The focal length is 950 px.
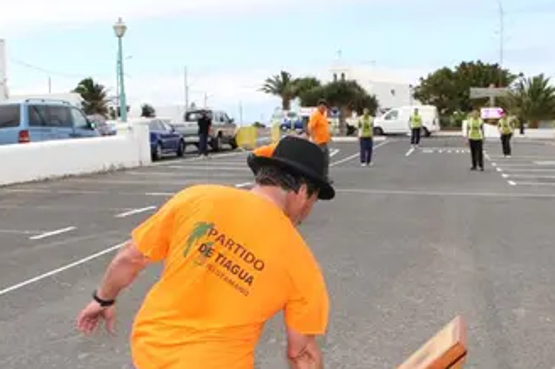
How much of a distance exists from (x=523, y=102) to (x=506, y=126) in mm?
23525

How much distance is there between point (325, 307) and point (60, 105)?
24.7m

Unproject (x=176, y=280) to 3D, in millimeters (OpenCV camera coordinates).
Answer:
(-327, 312, 3095)

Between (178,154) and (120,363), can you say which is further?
(178,154)

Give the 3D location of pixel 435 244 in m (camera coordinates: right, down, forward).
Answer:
(2.00, 0.76, 11.86)

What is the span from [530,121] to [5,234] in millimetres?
48254

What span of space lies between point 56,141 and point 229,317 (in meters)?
21.3

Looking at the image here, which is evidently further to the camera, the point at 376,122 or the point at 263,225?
the point at 376,122

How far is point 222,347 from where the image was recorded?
3.05m

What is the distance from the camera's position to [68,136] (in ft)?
86.3

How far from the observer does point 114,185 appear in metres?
21.3

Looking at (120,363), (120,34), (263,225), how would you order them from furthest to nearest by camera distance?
1. (120,34)
2. (120,363)
3. (263,225)

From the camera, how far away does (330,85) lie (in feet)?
245

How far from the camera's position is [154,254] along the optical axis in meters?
3.21

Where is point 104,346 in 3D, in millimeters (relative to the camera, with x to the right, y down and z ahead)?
(-1273, 1190, 7000)

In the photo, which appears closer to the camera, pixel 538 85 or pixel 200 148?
pixel 200 148

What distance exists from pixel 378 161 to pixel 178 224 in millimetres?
27456

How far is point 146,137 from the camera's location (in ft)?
96.9

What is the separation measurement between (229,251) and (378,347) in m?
3.98

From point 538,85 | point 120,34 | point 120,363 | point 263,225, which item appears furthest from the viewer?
point 538,85

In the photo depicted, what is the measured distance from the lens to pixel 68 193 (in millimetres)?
19207

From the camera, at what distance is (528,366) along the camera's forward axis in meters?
6.25

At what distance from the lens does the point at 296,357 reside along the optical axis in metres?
3.01
